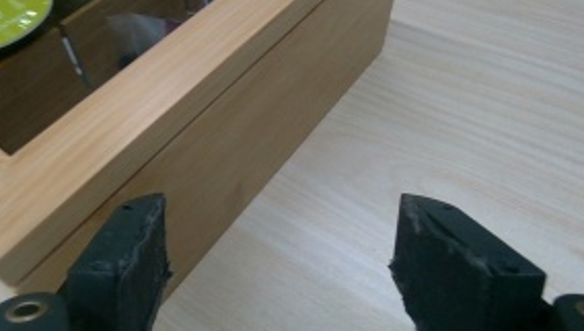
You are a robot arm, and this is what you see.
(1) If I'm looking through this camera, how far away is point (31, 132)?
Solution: 17.7 cm
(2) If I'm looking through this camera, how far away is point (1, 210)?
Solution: 10.1 cm
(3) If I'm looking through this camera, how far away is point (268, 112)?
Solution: 18.3 cm
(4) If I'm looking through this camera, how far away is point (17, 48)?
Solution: 16.0 cm
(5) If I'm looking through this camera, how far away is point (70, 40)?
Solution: 17.6 cm
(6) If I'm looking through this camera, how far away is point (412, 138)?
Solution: 23.8 cm
